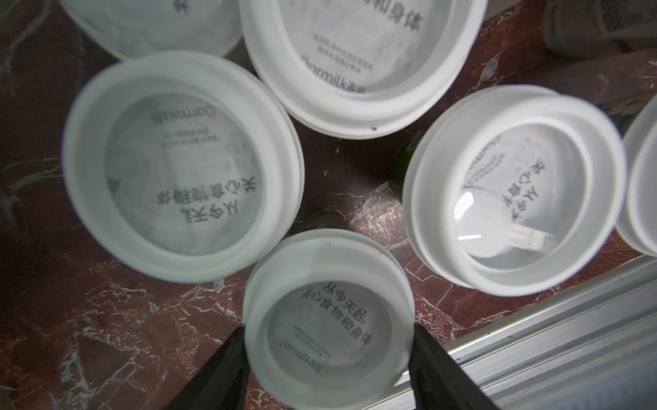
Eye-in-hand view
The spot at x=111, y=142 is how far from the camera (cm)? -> About 6.9 centimeters from the camera.
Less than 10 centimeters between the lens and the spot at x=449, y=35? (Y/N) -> Y
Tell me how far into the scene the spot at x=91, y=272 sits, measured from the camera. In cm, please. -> I'd estimate 15.8 centimeters.
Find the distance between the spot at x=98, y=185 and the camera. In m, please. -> That's 0.071 meters.
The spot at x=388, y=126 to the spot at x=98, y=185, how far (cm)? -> About 9.4 centimeters apart.
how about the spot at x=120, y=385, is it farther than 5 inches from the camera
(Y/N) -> Y
